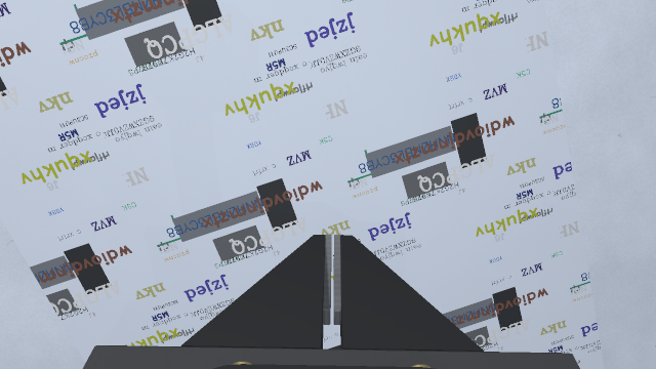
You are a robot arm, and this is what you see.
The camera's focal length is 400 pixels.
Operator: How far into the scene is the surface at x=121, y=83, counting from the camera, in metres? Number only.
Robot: 0.138
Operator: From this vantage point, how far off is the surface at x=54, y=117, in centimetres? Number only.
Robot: 13.9
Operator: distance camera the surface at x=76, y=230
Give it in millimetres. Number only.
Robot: 150
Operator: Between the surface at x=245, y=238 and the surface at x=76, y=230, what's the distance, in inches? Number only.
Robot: 2.4
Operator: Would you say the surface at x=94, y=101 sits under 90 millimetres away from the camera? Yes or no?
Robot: no
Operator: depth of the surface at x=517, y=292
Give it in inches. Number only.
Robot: 6.7
